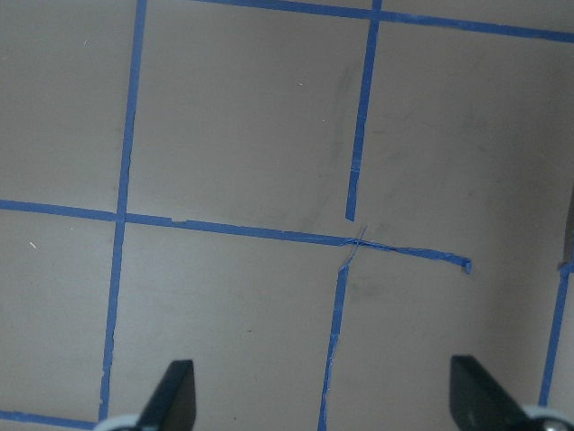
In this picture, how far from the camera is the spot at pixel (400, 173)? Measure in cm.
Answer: 44.9 cm, roughly.
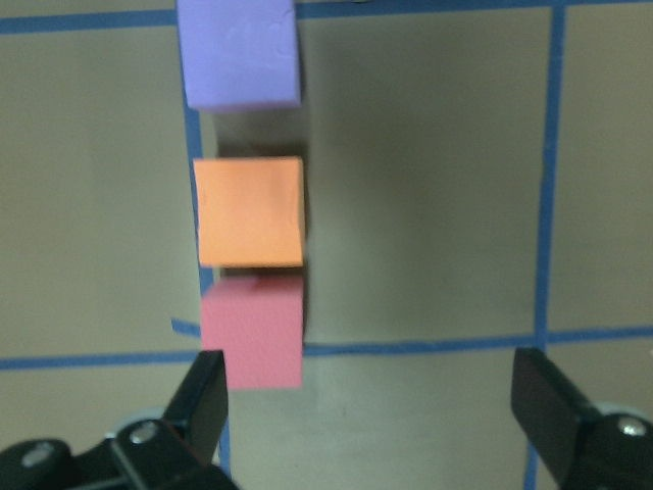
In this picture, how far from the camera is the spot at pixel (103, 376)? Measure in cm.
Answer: 34.9 cm, roughly.
